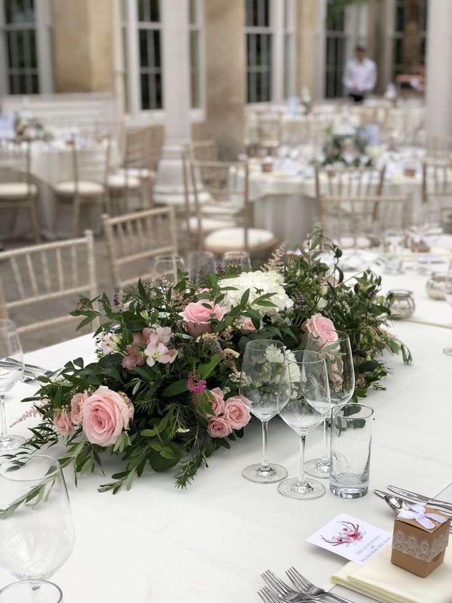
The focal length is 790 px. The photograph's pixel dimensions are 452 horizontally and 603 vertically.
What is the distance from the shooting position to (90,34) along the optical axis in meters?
10.0

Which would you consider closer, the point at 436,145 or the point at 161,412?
the point at 161,412

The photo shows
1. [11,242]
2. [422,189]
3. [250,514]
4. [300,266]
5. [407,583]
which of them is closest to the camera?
[407,583]

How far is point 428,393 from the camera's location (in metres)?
1.84

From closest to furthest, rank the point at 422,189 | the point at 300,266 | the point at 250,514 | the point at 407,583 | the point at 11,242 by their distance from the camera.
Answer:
1. the point at 407,583
2. the point at 250,514
3. the point at 300,266
4. the point at 422,189
5. the point at 11,242

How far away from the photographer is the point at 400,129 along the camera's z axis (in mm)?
12586

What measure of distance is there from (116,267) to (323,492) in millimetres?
2088

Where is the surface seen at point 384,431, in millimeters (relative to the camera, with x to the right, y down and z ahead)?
(327, 268, 1637)

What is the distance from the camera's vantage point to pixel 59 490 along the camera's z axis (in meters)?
0.93

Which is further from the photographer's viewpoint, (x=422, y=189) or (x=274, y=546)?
(x=422, y=189)

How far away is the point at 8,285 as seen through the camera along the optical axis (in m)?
5.78

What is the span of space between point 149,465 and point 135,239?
6.02 m

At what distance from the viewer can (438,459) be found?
1512 millimetres

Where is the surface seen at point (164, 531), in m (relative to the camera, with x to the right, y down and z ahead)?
(-0.10, 0.37, 1.28)

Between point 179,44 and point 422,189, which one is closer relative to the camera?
point 422,189

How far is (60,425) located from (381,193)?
14.4 feet

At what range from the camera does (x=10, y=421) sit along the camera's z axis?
1.71 metres

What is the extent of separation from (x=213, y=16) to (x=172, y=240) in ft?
25.8

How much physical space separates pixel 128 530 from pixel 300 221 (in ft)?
15.2

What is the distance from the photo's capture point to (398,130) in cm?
1241

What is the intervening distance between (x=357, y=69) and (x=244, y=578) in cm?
1383

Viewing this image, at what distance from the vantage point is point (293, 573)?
3.74ft

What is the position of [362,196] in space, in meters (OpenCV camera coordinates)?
(1.02, -0.79, 5.95)
